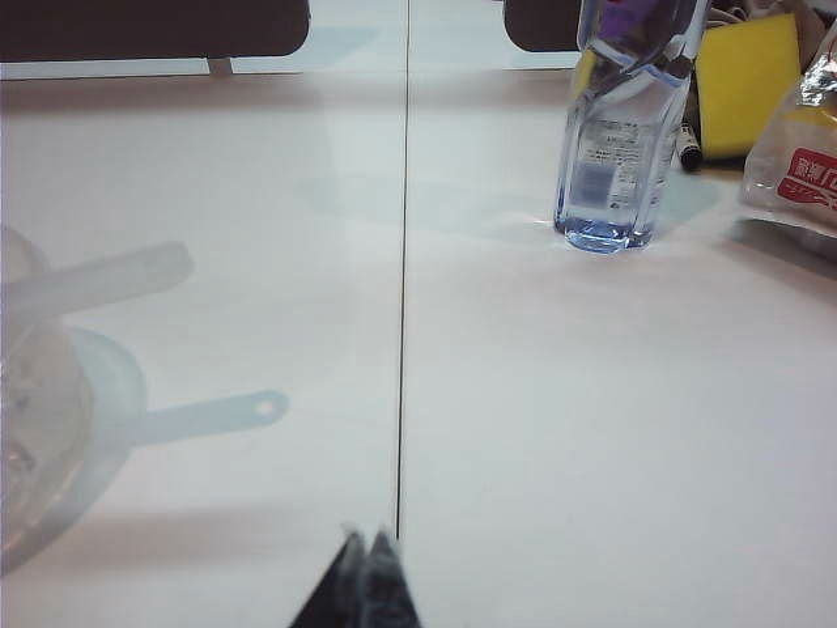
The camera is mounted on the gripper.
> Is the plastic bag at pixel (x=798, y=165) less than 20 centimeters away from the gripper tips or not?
No.
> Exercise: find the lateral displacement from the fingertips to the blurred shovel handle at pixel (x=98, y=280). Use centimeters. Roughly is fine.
19 to the left
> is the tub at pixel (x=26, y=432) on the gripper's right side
No.
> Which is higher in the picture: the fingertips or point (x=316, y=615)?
The fingertips.
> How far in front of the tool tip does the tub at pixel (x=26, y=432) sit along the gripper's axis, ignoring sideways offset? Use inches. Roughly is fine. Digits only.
5
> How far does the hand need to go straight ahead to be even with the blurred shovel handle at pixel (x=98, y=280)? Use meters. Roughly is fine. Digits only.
0.24
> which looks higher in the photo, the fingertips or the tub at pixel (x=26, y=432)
The tub at pixel (x=26, y=432).
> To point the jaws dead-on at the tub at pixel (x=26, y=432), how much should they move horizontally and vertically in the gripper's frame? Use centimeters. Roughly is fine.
16 to the left, 9 down
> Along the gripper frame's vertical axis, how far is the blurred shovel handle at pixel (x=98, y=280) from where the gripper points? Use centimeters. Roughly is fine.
8 down
